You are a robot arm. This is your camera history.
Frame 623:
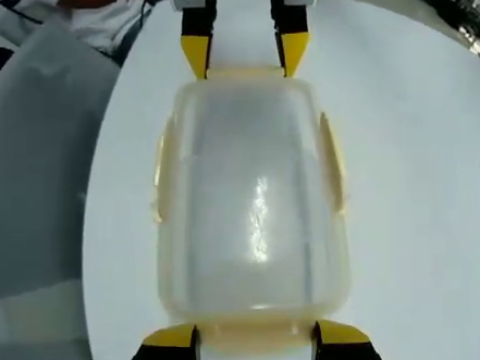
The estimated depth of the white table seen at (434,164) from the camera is 22 cm.
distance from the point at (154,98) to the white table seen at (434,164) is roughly 38 cm
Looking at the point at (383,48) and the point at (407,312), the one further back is the point at (383,48).
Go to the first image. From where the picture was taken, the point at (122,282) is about 20 cm away.
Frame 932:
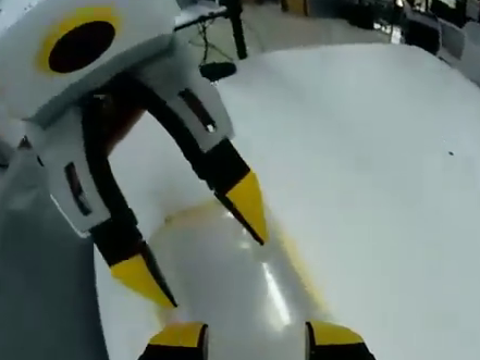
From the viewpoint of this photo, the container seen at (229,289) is 22 cm away.
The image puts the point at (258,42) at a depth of 267 cm.
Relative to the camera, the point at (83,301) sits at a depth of 23 cm.
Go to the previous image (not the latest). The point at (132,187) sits 23 cm from the camera.
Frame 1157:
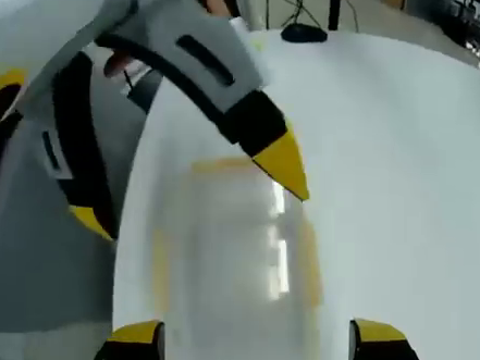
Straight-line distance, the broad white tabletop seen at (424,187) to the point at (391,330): 24 cm.
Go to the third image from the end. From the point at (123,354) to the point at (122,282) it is 8 cm.
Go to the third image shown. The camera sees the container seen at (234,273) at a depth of 21 cm.
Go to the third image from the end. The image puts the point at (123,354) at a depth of 17 cm.
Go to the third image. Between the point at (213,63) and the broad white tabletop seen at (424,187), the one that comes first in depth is the point at (213,63).
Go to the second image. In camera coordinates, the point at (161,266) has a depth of 25 cm.
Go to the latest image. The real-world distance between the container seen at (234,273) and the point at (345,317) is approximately 12 cm.
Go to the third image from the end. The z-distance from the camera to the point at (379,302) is 17 cm.
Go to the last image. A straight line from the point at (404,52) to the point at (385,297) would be 56 cm long.
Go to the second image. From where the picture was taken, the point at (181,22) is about 52 cm away.
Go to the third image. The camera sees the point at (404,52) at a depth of 40 cm.
